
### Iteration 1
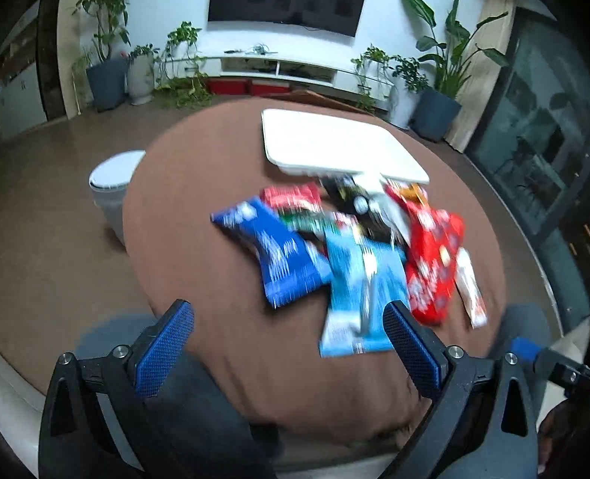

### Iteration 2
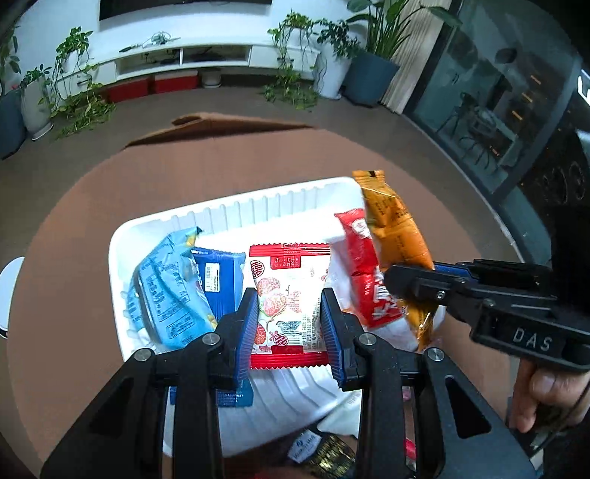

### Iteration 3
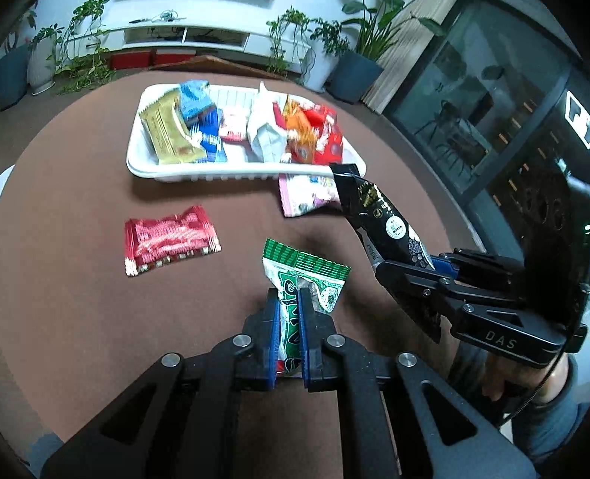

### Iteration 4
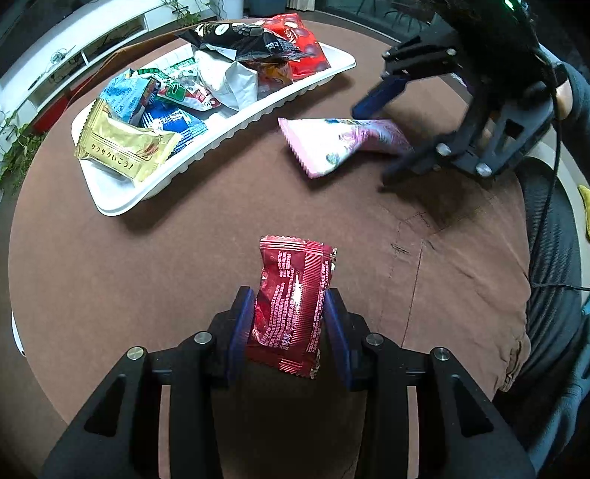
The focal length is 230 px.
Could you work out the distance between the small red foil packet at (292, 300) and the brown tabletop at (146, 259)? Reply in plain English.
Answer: The estimated distance from the brown tabletop at (146, 259) to the small red foil packet at (292, 300) is 108 mm.
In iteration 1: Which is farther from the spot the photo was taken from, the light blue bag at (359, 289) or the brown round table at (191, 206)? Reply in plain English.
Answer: Of the pair the light blue bag at (359, 289) and the brown round table at (191, 206), the one farther out is the brown round table.
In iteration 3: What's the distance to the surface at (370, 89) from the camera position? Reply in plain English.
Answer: The depth of the surface at (370, 89) is 2059 mm.
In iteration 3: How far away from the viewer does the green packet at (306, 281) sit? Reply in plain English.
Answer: From the lens, the green packet at (306, 281) is about 130 mm away.
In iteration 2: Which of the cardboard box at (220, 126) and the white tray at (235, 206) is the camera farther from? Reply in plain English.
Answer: Of the cardboard box at (220, 126) and the white tray at (235, 206), the one with the larger depth is the cardboard box.
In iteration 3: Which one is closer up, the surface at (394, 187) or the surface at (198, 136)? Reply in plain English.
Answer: In the depth comparison of the surface at (394, 187) and the surface at (198, 136), the closer one is the surface at (198, 136).
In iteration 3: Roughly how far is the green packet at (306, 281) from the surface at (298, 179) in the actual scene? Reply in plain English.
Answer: The Euclidean distance from the green packet at (306, 281) to the surface at (298, 179) measures 133 mm.
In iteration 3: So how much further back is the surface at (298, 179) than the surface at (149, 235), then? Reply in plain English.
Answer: The camera's distance to the surface at (298, 179) is greater than its distance to the surface at (149, 235) by 82 mm.
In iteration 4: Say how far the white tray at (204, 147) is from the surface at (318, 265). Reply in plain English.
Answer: The estimated distance from the surface at (318, 265) to the white tray at (204, 147) is 121 mm.
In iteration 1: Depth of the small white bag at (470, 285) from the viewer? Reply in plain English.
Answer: The camera sees the small white bag at (470, 285) at a depth of 231 mm.
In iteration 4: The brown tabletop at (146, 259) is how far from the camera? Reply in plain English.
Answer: The brown tabletop at (146, 259) appears at a camera distance of 141 mm.
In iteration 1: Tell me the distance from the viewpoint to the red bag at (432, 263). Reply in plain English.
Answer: The camera is separated from the red bag at (432, 263) by 195 mm.
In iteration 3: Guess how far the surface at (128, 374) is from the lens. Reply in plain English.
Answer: Measured from the camera, the surface at (128, 374) is 102 mm away.
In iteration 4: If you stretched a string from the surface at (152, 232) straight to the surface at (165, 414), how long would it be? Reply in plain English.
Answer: From the surface at (152, 232) to the surface at (165, 414) it is 133 mm.
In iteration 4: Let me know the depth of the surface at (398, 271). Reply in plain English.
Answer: The camera sees the surface at (398, 271) at a depth of 150 mm.
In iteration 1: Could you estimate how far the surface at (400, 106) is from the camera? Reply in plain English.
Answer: The scene depth at the surface at (400, 106) is 1743 mm.
